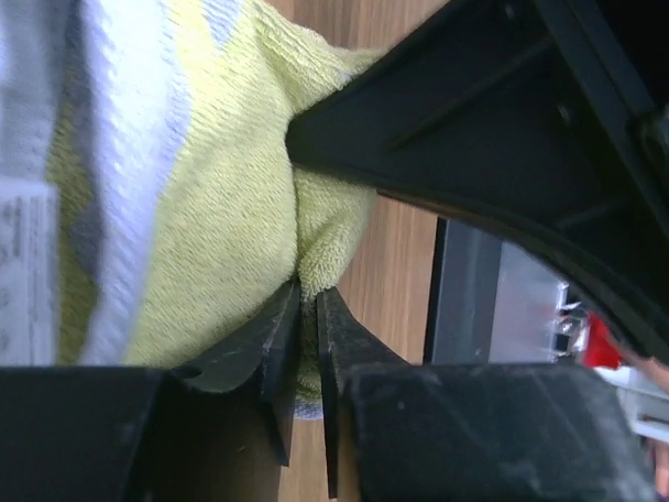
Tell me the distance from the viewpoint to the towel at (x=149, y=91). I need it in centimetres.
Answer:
8.4
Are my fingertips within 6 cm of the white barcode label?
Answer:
no
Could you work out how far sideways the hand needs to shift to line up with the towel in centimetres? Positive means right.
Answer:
-2.9
